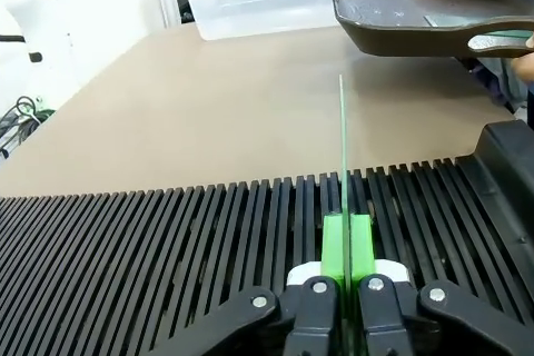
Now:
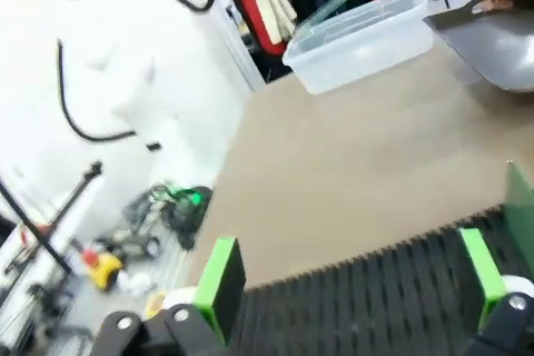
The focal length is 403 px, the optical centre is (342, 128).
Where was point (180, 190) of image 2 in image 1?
[46, 110]
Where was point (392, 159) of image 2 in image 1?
[249, 105]
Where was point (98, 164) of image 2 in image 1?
out of view
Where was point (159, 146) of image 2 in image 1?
[41, 58]
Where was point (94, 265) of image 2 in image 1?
out of view
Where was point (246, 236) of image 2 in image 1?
[62, 151]
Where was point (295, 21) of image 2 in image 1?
out of view
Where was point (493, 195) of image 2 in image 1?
[352, 161]
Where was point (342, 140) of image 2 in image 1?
[208, 80]
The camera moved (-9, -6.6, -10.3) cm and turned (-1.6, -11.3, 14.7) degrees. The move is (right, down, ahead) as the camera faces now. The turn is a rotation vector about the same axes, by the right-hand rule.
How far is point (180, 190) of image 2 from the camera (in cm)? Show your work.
Match in image 1: (46, 110)
Lens distortion: too large to triangulate
Depth ≈ 98.1 cm
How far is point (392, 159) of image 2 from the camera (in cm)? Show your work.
Match in image 1: (249, 105)
Lens distortion: small
Without the rotation = (249, 105) rotated by (1.6, 11.3, -14.7) degrees = (325, 108)
Disparity in x = 325 - 392 = -67 px
Pixels from centre = 325 - 342 = -17 px
Depth = (focal length × move right - pixels from centre × move ahead) / disparity = (403 × (-9) - (-17) × (-10.3)) / (-67) = (-3627 - 175.1) / (-67) = -3802.1 / (-67) = 56.7 cm
